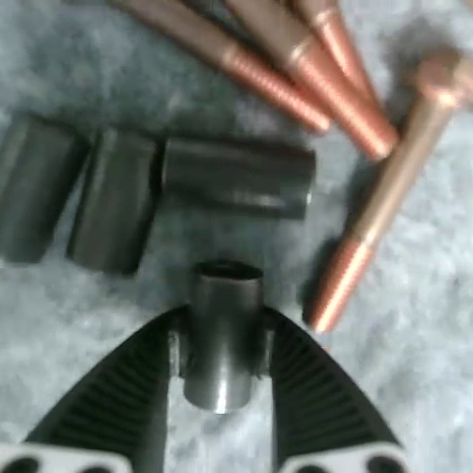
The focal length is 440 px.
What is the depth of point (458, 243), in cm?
11.7
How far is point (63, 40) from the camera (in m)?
0.11
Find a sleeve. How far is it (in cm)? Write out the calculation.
Pixel: (225, 374)
Endpoints: (216, 413), (229, 262)
Size in pixels = sqrt((229 - 216)^2 + (413 - 262)^2) = 152 px
True size: about 3.7 cm
Depth = focal length * true size / size in pixels = 440 * 3.7 / 152 = 10.7 cm
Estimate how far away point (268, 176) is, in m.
0.10
